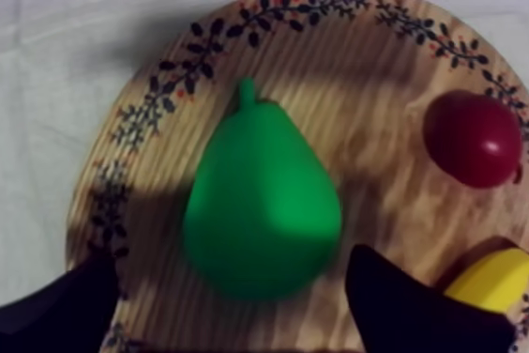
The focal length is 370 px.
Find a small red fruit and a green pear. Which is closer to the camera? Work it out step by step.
Small red fruit: pixel (474, 139), depth: about 14.1 cm
Green pear: pixel (261, 207), depth: about 11.8 cm
Depths: 11.8 < 14.1
Closer: green pear
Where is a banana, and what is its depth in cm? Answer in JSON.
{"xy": [494, 279], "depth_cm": 15.3}
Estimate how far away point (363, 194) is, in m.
0.175
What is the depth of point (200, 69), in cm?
16.1
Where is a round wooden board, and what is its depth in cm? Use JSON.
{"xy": [343, 93], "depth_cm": 16.9}
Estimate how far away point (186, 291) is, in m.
0.169
